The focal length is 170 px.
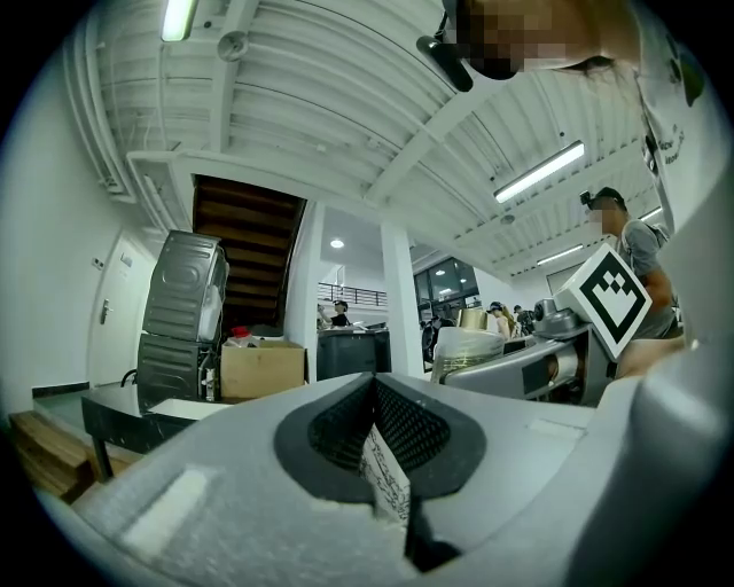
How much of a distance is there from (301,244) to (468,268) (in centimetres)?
535.7

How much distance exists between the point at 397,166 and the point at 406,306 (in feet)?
4.585

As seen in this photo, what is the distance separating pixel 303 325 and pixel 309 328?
8.8 cm

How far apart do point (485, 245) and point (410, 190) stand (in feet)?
7.294

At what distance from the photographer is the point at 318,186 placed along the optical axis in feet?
5.015

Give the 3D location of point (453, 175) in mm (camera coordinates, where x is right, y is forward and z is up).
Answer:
(979, 1666, 1323)

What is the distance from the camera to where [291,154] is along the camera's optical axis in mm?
1358

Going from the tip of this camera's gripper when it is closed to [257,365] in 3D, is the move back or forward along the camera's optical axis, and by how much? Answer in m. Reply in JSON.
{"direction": "forward", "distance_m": 0.776}

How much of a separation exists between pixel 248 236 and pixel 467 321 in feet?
7.974

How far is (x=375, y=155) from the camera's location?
4.800 ft

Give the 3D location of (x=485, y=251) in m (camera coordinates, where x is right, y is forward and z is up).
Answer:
(2.524, 3.274, 0.837)

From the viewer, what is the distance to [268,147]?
1231 millimetres

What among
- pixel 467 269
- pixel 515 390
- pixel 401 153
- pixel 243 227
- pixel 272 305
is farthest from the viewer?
pixel 467 269

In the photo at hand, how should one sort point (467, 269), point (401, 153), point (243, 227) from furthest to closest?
point (467, 269) → point (243, 227) → point (401, 153)

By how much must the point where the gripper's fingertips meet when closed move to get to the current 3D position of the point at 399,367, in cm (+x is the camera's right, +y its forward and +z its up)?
(28.4, 142.7, -67.6)

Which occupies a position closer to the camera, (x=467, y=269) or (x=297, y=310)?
(x=297, y=310)

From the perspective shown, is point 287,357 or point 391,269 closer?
point 287,357

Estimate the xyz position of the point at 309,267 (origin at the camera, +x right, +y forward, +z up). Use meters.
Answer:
(-0.530, 1.484, 0.202)

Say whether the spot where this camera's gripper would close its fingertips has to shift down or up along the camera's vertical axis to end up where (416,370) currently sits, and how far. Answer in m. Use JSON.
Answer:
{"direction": "down", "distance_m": 0.692}

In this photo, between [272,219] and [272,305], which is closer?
[272,219]

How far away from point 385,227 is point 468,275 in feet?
14.889

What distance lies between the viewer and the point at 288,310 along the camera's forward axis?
2503 millimetres

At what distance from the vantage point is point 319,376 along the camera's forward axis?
4.897 ft

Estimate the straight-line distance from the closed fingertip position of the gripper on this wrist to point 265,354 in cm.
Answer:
108.6

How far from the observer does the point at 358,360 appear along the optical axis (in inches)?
61.31

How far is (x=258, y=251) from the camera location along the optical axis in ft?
6.850

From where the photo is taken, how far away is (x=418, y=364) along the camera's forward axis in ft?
4.954
